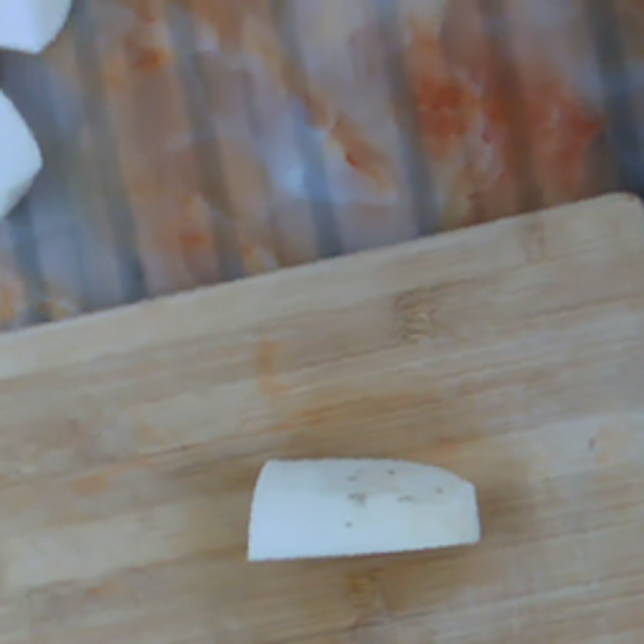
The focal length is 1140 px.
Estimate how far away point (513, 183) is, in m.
0.442
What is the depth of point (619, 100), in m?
0.438
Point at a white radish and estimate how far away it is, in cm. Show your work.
Position in the image: (338, 508)
Edges: (252, 509), (475, 509)
Size in pixels = 475 − 252 = 223 px
Actual size ≈ 7.9 cm
Distance = focal length × actual size / size in pixels = 1140 × 7.9 / 223 = 40.4 cm
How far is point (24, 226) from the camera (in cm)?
46.2
